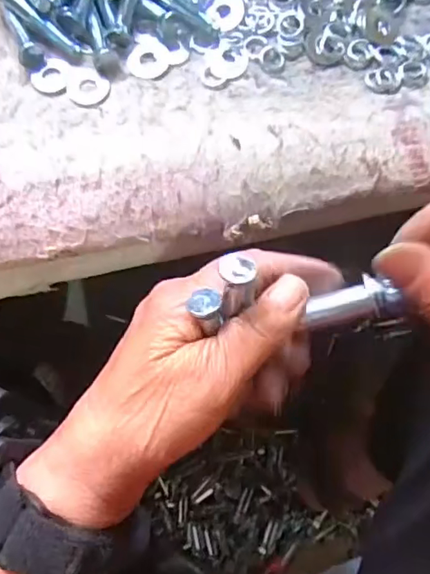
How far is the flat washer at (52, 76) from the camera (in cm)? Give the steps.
Endpoints: (30, 76), (67, 76)
True span ≈ 1.9 cm
Span in the image = 67 − 30 = 37 px
Focal length ≈ 520 px
Distance from the camera = focal length × true span / span in the image = 520 × 1.9 / 37 = 26.7 cm
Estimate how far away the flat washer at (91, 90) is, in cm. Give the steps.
Endpoints: (66, 87), (110, 87)
True span ≈ 2.3 cm
Span in the image = 110 − 66 = 44 px
Distance from the camera = focal length × true span / span in the image = 520 × 2.3 / 44 = 27.2 cm
